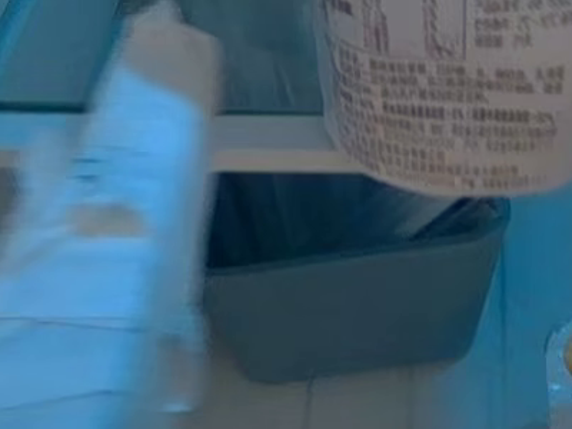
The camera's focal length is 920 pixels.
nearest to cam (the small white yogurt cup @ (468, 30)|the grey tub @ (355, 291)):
the small white yogurt cup
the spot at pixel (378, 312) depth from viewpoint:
0.267 m
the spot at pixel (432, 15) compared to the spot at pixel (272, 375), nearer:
the spot at pixel (432, 15)
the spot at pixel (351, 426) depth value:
0.285 m
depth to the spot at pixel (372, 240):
0.246 m
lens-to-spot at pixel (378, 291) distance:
0.258 m
